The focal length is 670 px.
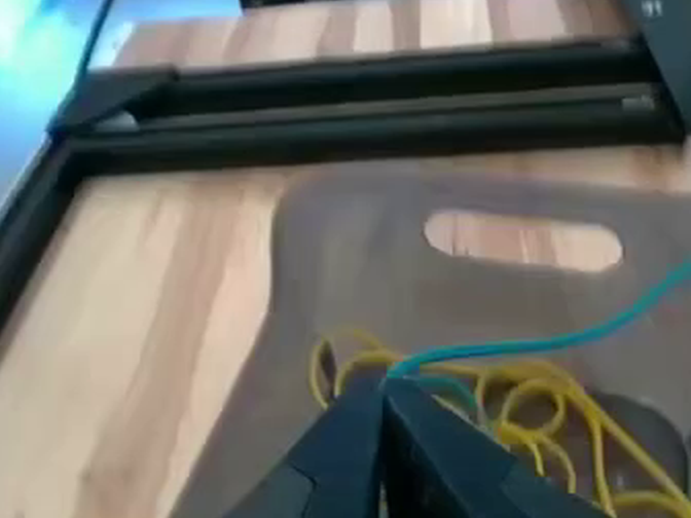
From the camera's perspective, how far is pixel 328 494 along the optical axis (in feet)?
0.22

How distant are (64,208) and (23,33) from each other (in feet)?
8.77

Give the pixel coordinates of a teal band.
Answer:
(655, 297)

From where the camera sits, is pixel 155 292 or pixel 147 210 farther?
pixel 147 210

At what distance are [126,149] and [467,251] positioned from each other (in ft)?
0.62

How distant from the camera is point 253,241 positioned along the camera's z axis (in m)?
0.31

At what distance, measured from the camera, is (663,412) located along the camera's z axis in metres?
0.22

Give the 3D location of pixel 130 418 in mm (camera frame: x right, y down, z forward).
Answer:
(-81, 60, 246)

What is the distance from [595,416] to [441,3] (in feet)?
1.06

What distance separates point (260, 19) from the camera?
473mm

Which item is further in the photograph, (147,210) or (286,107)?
(286,107)

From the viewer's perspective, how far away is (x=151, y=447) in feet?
0.77

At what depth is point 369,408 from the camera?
92mm

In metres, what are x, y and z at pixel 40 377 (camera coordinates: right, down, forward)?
(-0.125, 0.048, 0.266)

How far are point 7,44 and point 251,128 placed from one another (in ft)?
8.74

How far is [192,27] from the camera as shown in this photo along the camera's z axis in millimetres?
477

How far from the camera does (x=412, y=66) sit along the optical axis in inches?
14.71

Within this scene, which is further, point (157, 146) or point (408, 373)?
point (157, 146)
